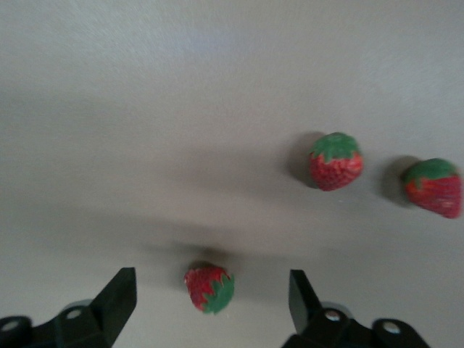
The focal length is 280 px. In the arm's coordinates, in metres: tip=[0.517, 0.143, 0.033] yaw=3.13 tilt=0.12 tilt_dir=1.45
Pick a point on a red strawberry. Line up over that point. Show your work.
Red strawberry: at (210, 286)
Going straight down, the gripper lands at: (219, 243)
Error right in the picture ≈ -0.005 m
Error up in the picture ≈ -0.020 m
Picture right, in the arm's axes = (cos(yaw), sin(yaw)) = (cos(3.13), sin(3.13)) = (-1.000, 0.012)
Picture up, in the arm's axes = (-sin(yaw), cos(yaw)) = (-0.012, -1.000)
Move = error right × picture right + error up × picture up = -0.005 × (-1.000, 0.012) + (-0.020) × (-0.012, -1.000) = (0.005, 0.020) m
New position = tip + move = (0.517, 0.143) + (0.005, 0.020) = (0.522, 0.163) m
Distance to move = √(0.005² + 0.020²) = 0.021 m
Lined up to begin with (within 0.02 m)? 0.021 ≥ 0.02, so no
